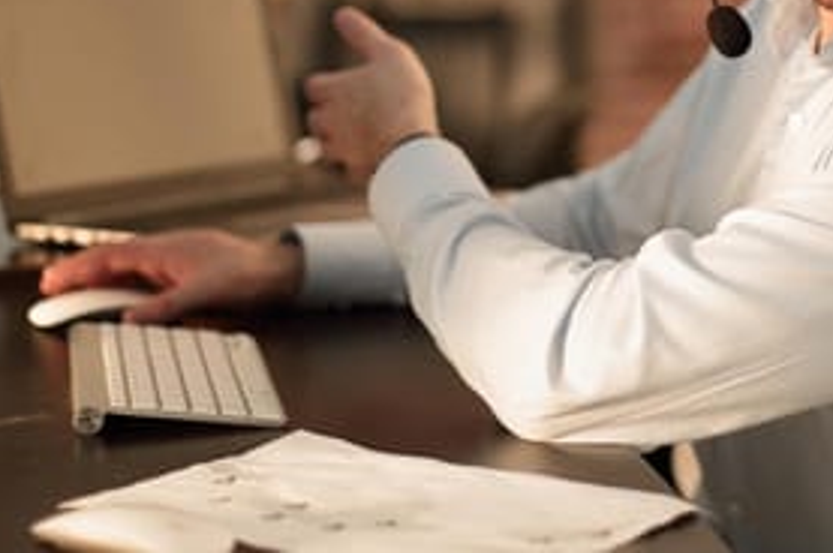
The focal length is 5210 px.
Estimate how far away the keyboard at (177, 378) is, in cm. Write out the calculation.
Endpoints: (70, 381), (270, 372)
Physical span: about 11.0 cm
Span in pixels = sqrt((270 - 70)^2 + (381 - 372)^2) = 200 px
Distance from the camera = focal length * physical span / span in pixels = 5210 * 11.0 / 200 = 286.6 cm
